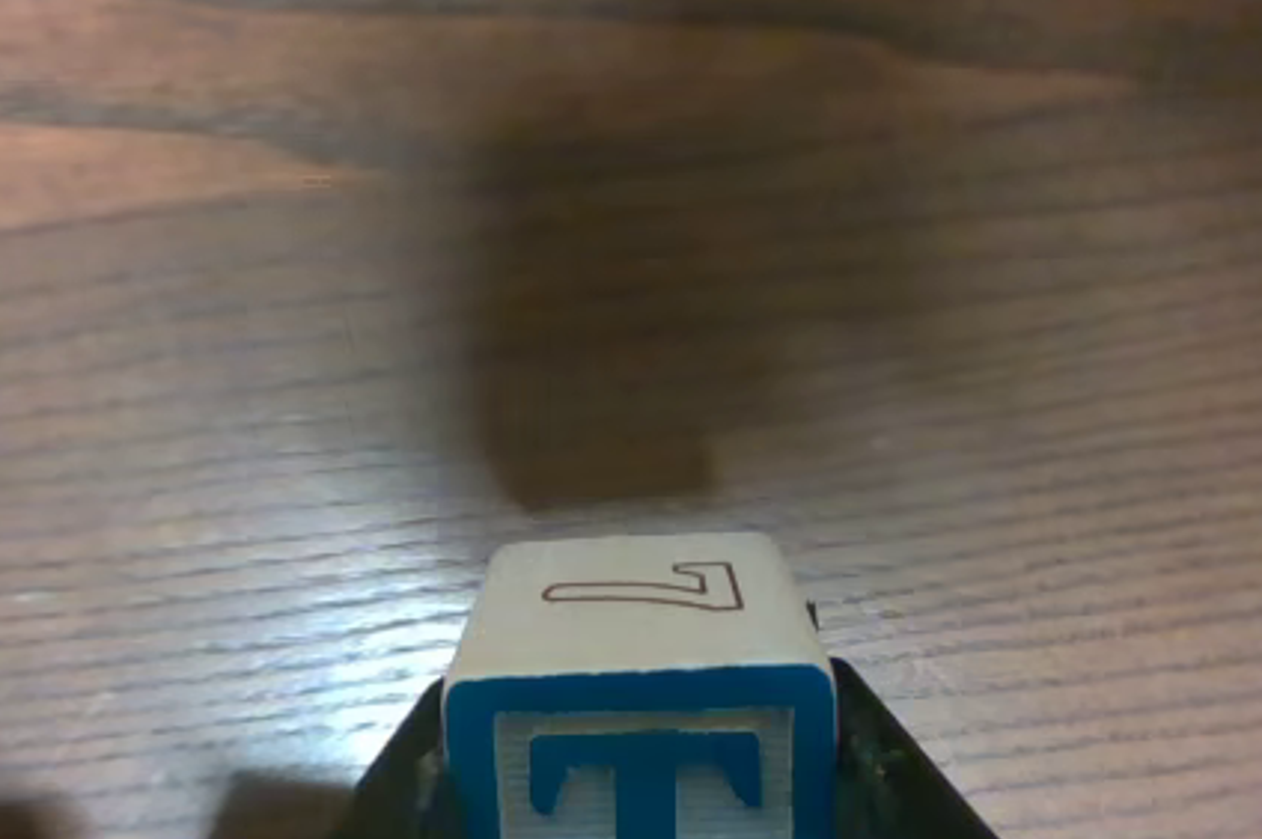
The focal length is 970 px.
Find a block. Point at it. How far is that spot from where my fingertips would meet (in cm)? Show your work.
Where the fingertips would meet: at (616, 763), depth ≈ 9.5 cm
Block: at (638, 685), depth ≈ 7.7 cm
Forward = object depth - fingertip depth = 7.7 - 9.5 = -1.8 cm
Right of the fingertips ≈ 0.2 cm
Down from the fingertips ≈ -1.3 cm
Total distance = √(forward² + right² + down²) = √((-1.8)² + 0.2² + (-1.3)²) = 2.2 cm
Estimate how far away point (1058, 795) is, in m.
0.142
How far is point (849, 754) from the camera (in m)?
0.076
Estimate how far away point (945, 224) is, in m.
0.133
